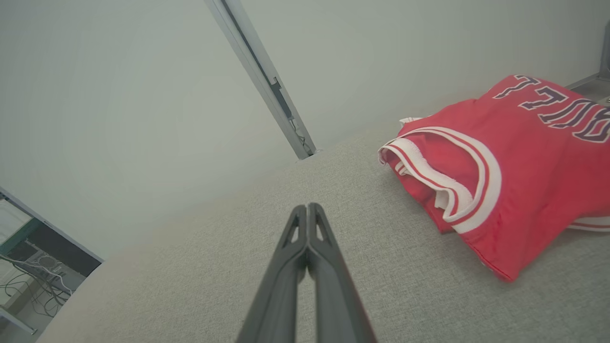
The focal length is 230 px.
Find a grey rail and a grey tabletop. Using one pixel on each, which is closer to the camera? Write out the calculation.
Grey rail: pixel (262, 76), depth ≈ 68.5 cm
Grey tabletop: pixel (394, 273), depth ≈ 21.6 cm
Depths: 21.6 < 68.5
Closer to the camera: grey tabletop
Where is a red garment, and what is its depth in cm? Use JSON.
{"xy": [514, 157], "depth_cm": 19.0}
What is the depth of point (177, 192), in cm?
85.6
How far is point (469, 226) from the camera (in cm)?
17.4
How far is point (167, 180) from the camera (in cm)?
82.9
